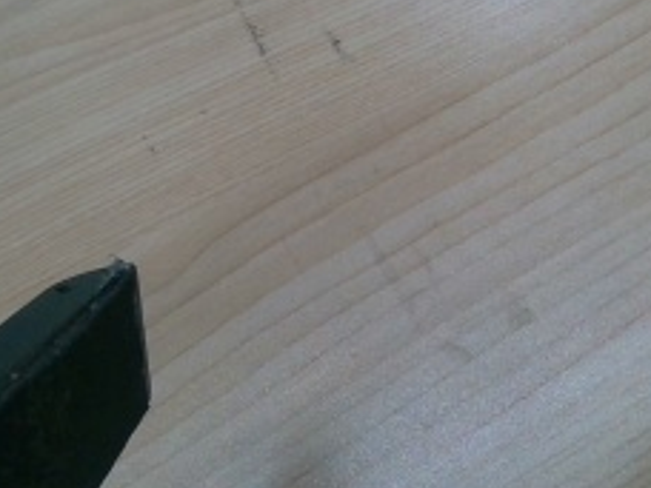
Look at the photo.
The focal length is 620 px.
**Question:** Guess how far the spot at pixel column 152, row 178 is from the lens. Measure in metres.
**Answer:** About 0.182 metres from the camera.

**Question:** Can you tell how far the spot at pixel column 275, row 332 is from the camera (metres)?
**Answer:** Maybe 0.151 metres.

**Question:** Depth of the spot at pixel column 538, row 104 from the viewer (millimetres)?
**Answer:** It's roughly 165 millimetres from the lens.

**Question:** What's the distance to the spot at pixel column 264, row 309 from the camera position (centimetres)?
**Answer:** Maybe 15.5 centimetres.

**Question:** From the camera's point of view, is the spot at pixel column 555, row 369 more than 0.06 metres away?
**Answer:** Yes.

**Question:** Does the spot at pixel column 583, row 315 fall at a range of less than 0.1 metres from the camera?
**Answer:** No.

